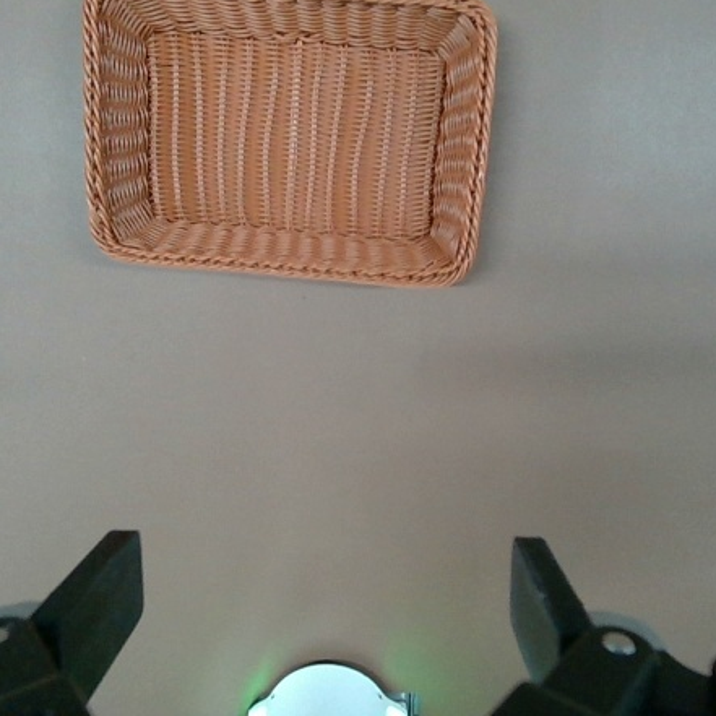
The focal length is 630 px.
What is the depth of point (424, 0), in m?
0.52
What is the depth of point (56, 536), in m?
0.70
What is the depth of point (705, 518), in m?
0.69
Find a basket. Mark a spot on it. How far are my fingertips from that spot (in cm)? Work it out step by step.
Where the fingertips would meet: at (327, 571), depth ≈ 16.4 cm
Basket: at (284, 124), depth ≈ 59.4 cm
Ahead = object depth − fingertip depth = 59.4 − 16.4 = 43.0 cm
Right of the fingertips ≈ -6.7 cm
Down from the fingertips ≈ -26.0 cm
Straight-line distance = √(ahead² + right² + down²) = √(43.0² + (-6.7)² + (-26.0)²) = 50.7 cm
